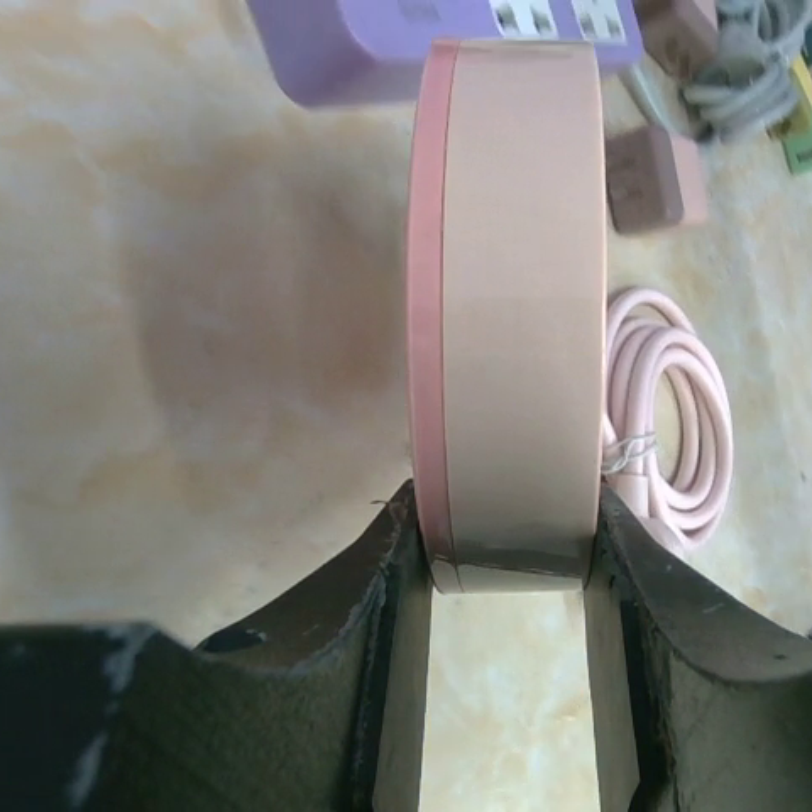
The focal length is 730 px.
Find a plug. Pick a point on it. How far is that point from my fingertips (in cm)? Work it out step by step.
Where the fingertips would meet: at (510, 501), depth ~ 14.9 cm
Plug: at (650, 156), depth ~ 30.0 cm
Ahead = object depth - fingertip depth = 30.0 - 14.9 = 15.1 cm
Right of the fingertips ~ 5.7 cm
Down from the fingertips ~ -12.2 cm
Distance = sqrt(ahead**2 + right**2 + down**2) = sqrt(15.1**2 + 5.7**2 + (-12.2)**2) = 20.2 cm
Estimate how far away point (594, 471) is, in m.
0.107
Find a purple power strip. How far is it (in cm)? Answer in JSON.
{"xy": [347, 46], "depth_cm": 17.7}
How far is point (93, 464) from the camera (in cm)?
14.6
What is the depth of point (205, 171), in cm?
17.3
